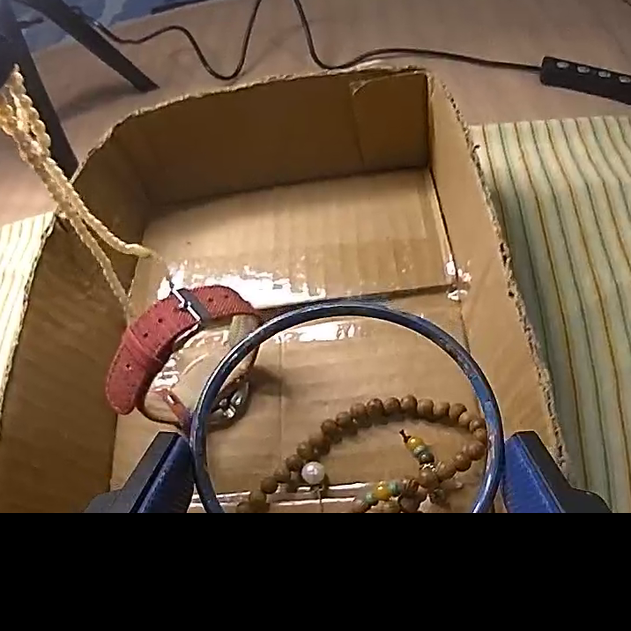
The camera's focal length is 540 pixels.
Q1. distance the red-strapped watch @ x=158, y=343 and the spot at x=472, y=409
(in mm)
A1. 115 mm

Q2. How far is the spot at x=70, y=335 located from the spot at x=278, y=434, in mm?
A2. 96 mm

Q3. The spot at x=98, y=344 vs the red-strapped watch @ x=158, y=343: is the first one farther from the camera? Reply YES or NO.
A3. YES

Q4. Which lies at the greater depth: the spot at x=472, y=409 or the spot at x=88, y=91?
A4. The spot at x=88, y=91

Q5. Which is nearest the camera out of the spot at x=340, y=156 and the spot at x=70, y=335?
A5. The spot at x=70, y=335

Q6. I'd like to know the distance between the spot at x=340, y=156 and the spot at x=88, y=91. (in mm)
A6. 269 mm

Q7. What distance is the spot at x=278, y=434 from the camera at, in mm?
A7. 201 mm

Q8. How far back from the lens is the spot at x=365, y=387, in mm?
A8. 206 mm

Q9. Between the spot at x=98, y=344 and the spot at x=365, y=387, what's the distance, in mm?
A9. 117 mm

